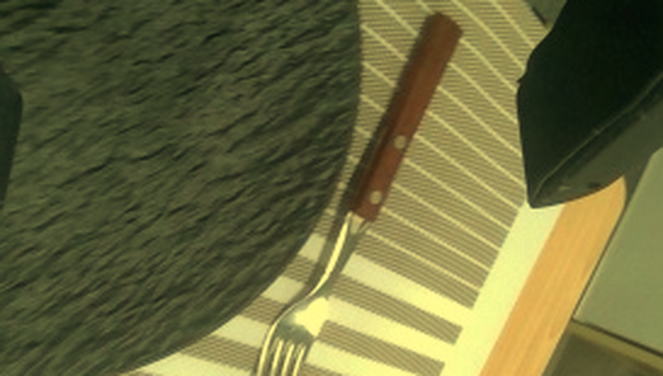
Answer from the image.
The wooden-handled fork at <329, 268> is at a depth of 24.0 cm.
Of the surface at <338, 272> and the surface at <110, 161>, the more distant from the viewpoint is the surface at <338, 272>.
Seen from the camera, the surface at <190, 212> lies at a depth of 19.0 cm.
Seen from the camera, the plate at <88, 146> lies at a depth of 17.3 cm.
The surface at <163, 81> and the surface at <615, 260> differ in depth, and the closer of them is the surface at <163, 81>.
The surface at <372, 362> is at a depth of 26.6 cm.
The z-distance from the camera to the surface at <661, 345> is 110.7 cm.
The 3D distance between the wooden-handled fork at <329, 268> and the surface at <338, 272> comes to 0.6 cm.
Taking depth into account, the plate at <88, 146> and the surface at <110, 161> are 0.8 cm apart.
